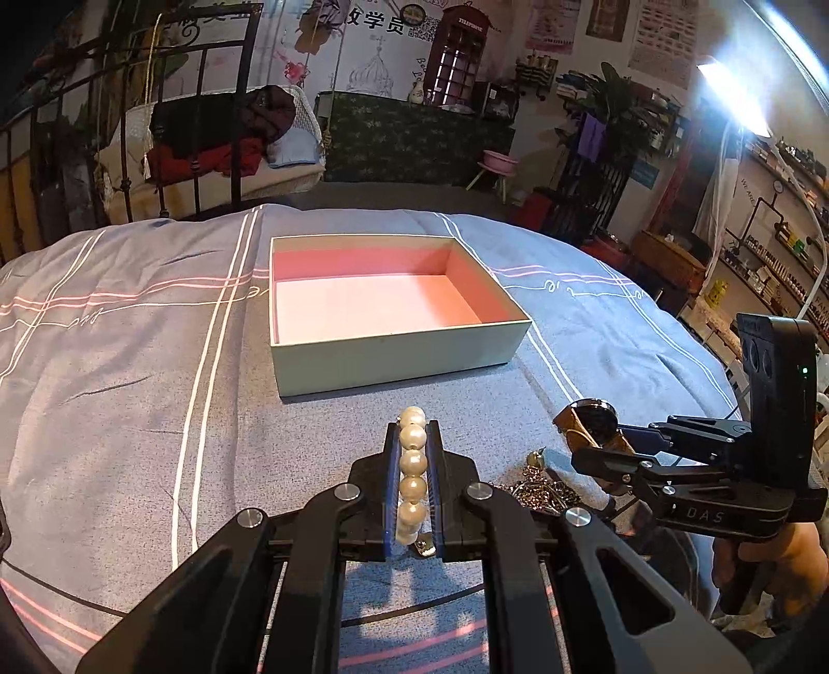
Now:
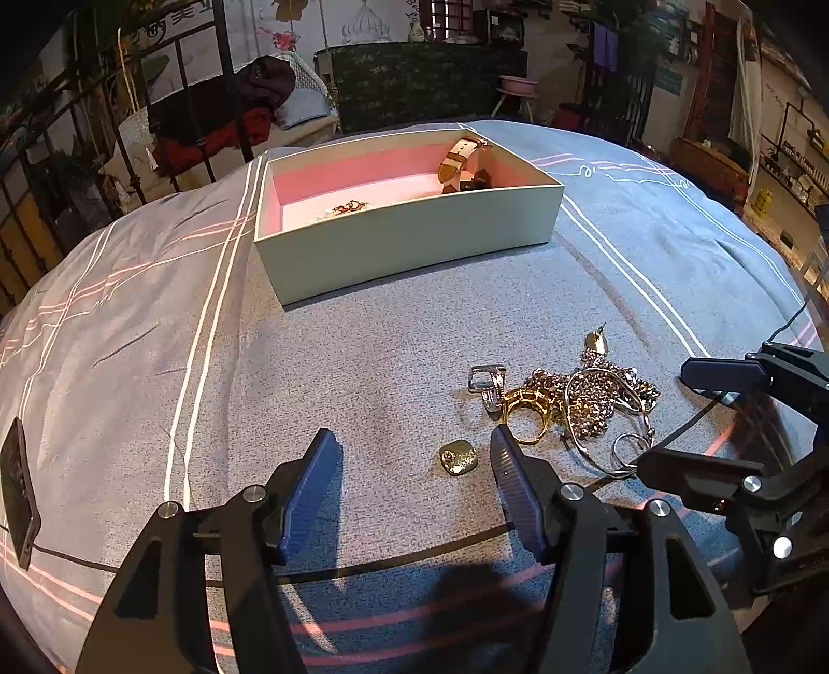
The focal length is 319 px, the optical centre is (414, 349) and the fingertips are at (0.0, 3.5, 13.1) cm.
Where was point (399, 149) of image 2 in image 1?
[390, 248]
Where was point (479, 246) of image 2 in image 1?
[451, 366]
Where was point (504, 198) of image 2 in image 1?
[480, 332]
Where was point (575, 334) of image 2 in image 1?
[520, 452]
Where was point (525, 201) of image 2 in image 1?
[496, 334]
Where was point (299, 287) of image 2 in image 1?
[300, 386]
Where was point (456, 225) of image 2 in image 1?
[438, 351]
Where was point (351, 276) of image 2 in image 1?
[344, 382]
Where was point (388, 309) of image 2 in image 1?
[375, 419]
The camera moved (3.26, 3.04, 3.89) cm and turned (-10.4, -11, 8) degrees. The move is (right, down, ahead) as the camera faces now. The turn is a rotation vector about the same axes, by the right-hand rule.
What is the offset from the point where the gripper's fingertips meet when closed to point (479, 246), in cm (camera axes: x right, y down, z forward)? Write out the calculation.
In image 1: (451, 366)
Lens distortion: too large to triangulate
Depth by eye ≈ 20.1 cm
Right of the camera ≈ 4.3 cm
Down from the camera ≈ -6.8 cm
From the fingertips = (right, down, depth) - fingertips = (4.3, -6.8, 20.1) - (0.0, 3.5, 13.1) = (4.3, -10.3, 7.0) cm
Between the fingers? no
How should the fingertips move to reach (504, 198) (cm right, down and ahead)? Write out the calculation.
In image 1: (480, 332)
Lens distortion: too large to triangulate
Depth by eye ≈ 17.6 cm
Right of the camera ≈ 5.6 cm
Down from the camera ≈ -9.4 cm
From the fingertips = (right, down, depth) - fingertips = (5.6, -9.4, 17.6) - (0.0, 3.5, 13.1) = (5.6, -12.9, 4.5) cm
Between the fingers? no
